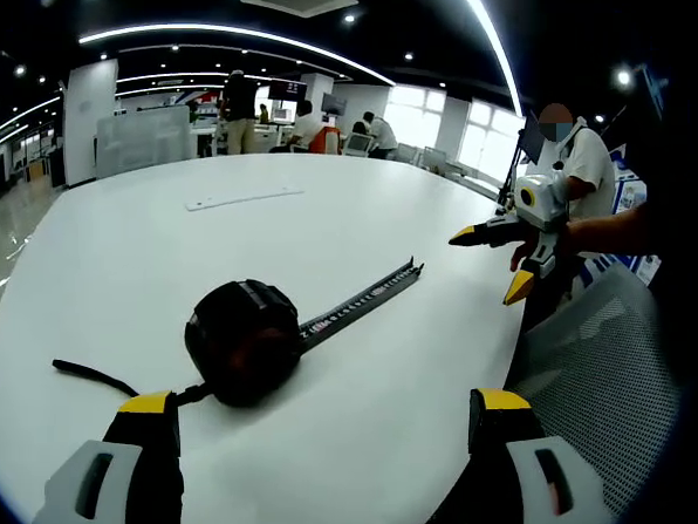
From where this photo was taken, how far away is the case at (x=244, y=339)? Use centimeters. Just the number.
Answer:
13.7
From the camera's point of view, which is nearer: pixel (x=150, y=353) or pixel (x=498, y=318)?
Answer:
pixel (x=150, y=353)
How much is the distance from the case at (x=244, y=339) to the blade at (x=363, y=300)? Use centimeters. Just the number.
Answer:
16.7
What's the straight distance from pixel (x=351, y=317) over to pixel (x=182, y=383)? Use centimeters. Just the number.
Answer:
18.5
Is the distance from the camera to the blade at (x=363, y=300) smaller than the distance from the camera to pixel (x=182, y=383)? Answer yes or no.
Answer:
no
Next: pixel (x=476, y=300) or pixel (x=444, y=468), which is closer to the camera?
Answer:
pixel (x=444, y=468)
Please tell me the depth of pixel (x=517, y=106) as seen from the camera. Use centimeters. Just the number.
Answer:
318.2
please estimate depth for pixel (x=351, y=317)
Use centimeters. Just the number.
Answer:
26.5
